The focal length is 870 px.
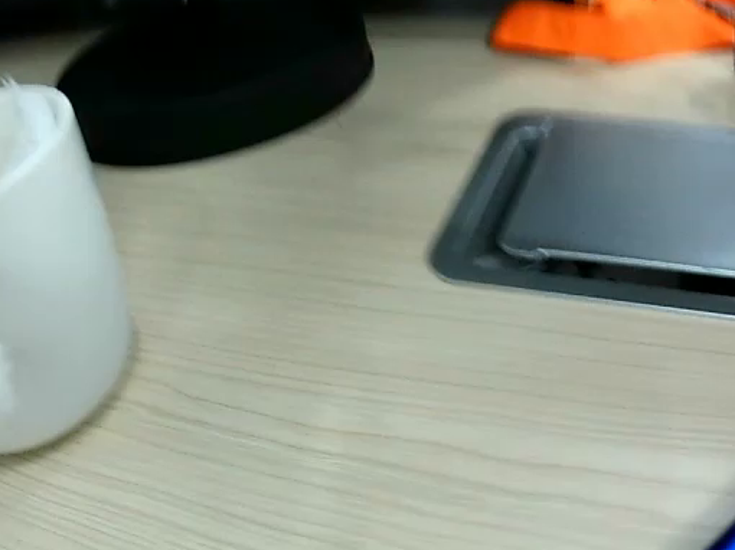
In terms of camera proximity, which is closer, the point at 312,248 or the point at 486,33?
the point at 312,248

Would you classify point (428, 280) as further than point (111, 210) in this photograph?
No

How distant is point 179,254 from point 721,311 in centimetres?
18.9

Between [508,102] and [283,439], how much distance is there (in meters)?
0.201

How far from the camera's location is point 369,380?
23.9cm

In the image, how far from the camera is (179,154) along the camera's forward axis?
361mm

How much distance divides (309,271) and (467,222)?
0.056 m

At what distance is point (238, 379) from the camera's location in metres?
0.247

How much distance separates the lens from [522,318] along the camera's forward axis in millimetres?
250

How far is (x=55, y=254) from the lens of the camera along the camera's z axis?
208 millimetres

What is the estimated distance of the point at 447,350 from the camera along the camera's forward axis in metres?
0.244

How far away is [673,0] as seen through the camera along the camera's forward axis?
400 mm

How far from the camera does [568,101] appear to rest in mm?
358

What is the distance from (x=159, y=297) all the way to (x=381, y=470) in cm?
11.3

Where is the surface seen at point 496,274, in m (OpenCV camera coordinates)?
(0.040, 0.000, 0.267)

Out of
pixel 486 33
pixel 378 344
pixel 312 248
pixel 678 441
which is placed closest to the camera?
pixel 678 441

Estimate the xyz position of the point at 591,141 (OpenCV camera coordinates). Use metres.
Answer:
(0.087, -0.052, 0.321)
